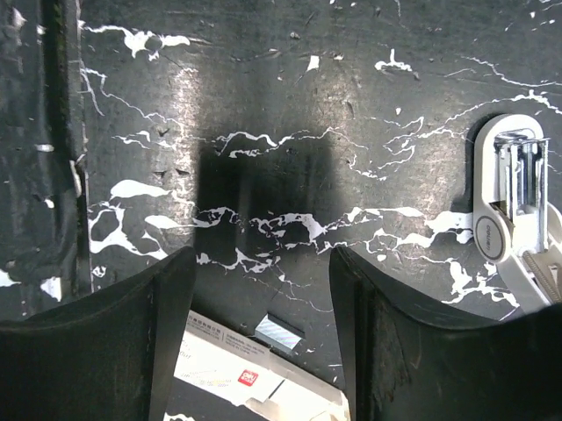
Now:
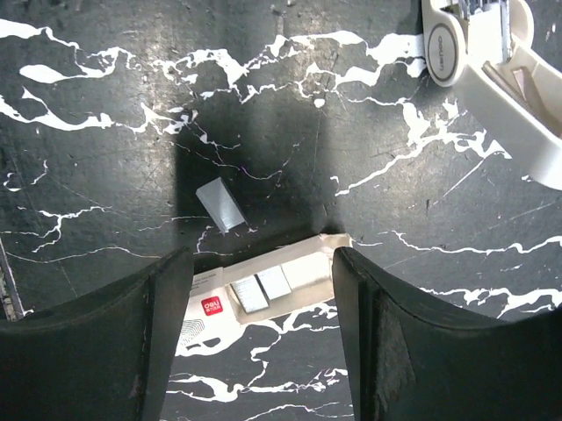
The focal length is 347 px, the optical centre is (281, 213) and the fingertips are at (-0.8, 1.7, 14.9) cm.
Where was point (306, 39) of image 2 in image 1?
[377, 211]
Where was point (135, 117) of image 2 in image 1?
[228, 258]
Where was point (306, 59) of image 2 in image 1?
[375, 225]
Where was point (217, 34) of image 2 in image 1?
[307, 203]
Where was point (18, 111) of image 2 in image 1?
[136, 247]
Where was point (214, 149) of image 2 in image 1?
[289, 286]
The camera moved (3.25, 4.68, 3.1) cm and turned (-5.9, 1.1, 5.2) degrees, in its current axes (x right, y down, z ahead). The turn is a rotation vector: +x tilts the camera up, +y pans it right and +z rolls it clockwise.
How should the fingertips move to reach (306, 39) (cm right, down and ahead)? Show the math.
In image 1: (377, 211)
Lens distortion: small
Corrected for the turn = (377, 211) rotated by (5.9, -1.1, -5.2) degrees = (368, 167)
Parallax in y = 167 - 39 = 128 px
Pixels from centre = 167 - 213 = -46 px
Depth = (focal length * move down - pixels from centre * move ahead) / parallax = (347 * 4.68 - (-46) * 3.1) / 128 = (1623.96 - (-142.6)) / 128 = 1766.56 / 128 = 13.8 cm
Right of the camera = (x - centre x) * depth / focal length = (306 - 281) * 13.8 / 347 = 1.0 cm
Down from the camera = (y - centre y) * depth / focal length = (39 - 213) * 13.8 / 347 = -6.9 cm
From the fingertips = (right, down, depth) - fingertips = (1.0, -6.9, 13.8) - (-0.8, 1.7, 14.9) = (1.8, -8.6, -1.1) cm
Would closing now pinch that exact spot? no
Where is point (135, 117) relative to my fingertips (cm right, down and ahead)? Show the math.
In image 1: (228, 258)
Lens distortion: small
Corrected for the turn = (228, 258) rotated by (5.9, -1.1, -5.2) degrees = (224, 227)
Parallax in y = 227 - 117 = 110 px
Pixels from centre = 227 - 213 = 14 px
Depth = (focal length * move down - pixels from centre * move ahead) / parallax = (347 * 4.68 - 14 * 3.1) / 110 = (1623.96 - 43.4) / 110 = 1580.56 / 110 = 14.4 cm
Right of the camera = (x - centre x) * depth / focal length = (135 - 281) * 14.4 / 347 = -6.1 cm
Down from the camera = (y - centre y) * depth / focal length = (117 - 213) * 14.4 / 347 = -4.0 cm
From the fingertips = (right, down, depth) - fingertips = (-6.1, -4.0, 14.4) - (-0.8, 1.7, 14.9) = (-5.3, -5.7, -0.5) cm
Would closing now pinch that exact spot? no
